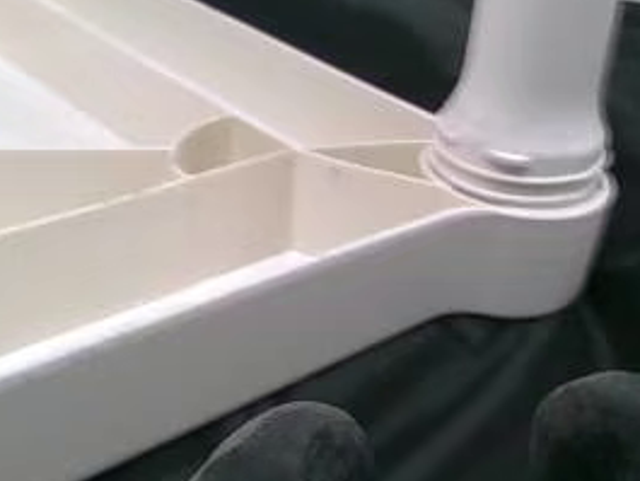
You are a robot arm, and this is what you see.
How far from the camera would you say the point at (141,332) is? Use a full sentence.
In this image, the depth of the point at (141,332) is roughly 0.20 m.
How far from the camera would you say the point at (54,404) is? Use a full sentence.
In this image, the depth of the point at (54,404) is roughly 0.19 m.
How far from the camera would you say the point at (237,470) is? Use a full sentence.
In this image, the depth of the point at (237,470) is roughly 0.08 m.
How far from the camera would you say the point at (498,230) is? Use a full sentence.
In this image, the depth of the point at (498,230) is roughly 0.26 m.
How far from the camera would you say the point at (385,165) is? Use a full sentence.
In this image, the depth of the point at (385,165) is roughly 0.29 m.
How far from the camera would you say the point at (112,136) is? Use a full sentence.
In this image, the depth of the point at (112,136) is roughly 0.36 m.
